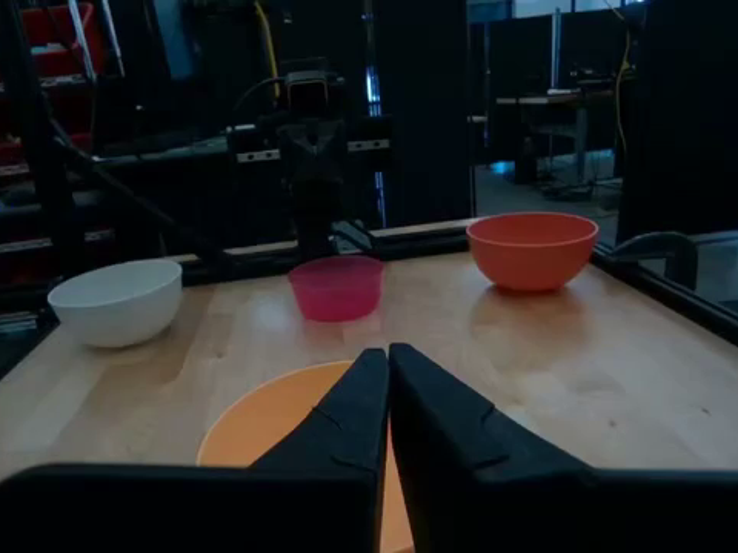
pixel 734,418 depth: 37.9 centimeters
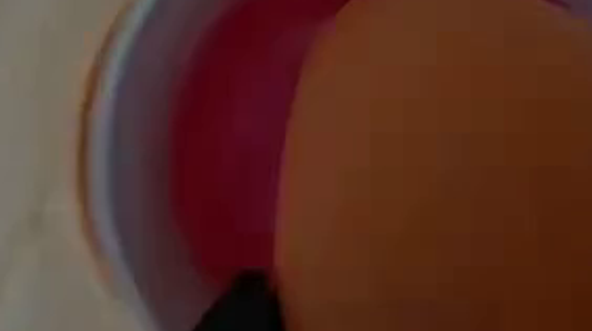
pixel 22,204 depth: 26.9 centimeters
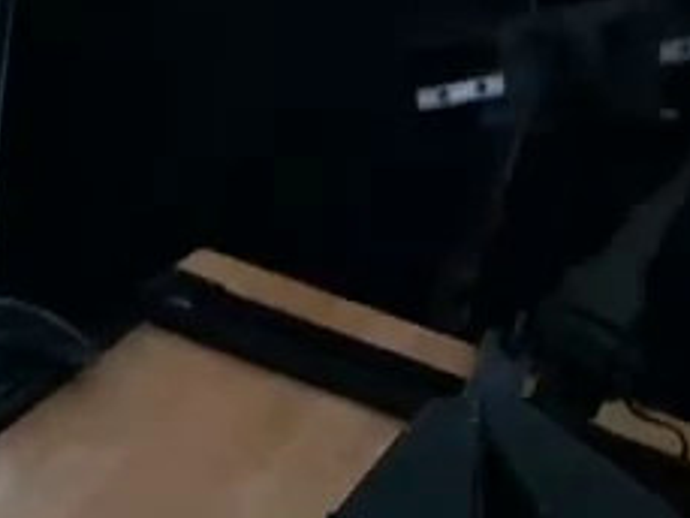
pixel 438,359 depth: 88.8 centimeters
